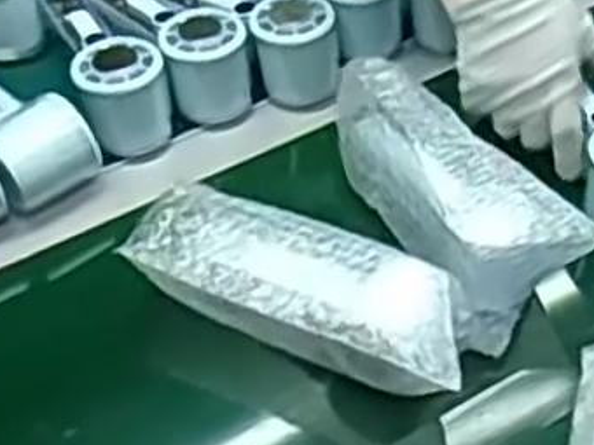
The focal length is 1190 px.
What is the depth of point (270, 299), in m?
0.664
